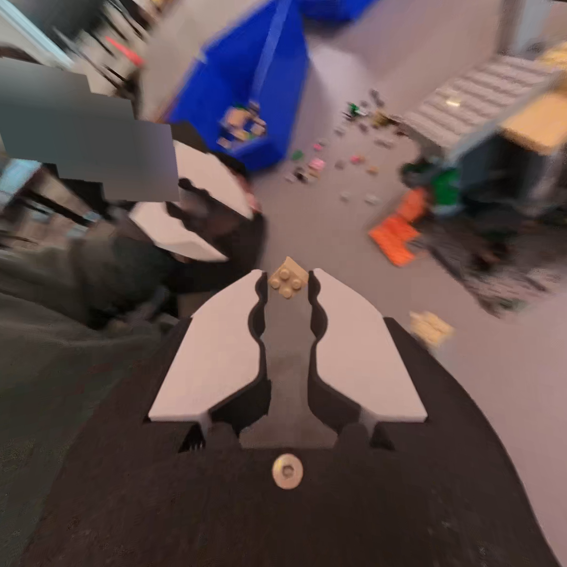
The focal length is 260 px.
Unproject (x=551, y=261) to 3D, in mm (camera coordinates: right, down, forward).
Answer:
(190, -15, 181)

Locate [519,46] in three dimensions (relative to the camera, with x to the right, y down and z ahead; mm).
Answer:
(142, -142, 157)

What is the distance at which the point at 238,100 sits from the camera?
1.930 feet

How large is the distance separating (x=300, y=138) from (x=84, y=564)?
0.460m

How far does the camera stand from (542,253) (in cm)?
18.5

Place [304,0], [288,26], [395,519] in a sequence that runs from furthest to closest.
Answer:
[304,0] → [288,26] → [395,519]

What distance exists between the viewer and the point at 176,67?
2.549ft

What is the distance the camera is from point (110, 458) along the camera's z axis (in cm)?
5.5

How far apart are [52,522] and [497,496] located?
8.2 centimetres

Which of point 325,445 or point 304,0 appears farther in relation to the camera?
point 304,0

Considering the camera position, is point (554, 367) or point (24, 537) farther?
point (24, 537)

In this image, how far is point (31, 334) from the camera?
0.873 ft

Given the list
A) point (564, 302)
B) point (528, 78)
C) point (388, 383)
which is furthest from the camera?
point (564, 302)

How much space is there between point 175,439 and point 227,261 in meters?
0.295

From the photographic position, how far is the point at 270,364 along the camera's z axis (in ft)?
0.870

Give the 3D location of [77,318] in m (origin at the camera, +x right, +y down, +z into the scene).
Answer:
(-0.284, 0.049, 0.359)

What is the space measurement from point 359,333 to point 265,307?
0.722ft

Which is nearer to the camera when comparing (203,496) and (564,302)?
(203,496)

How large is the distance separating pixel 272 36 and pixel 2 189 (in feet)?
14.457

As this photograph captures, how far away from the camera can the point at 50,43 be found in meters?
3.924

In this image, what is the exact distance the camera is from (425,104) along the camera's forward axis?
17.9 cm

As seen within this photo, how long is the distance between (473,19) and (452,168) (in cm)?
29.9

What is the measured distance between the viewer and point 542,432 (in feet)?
0.498
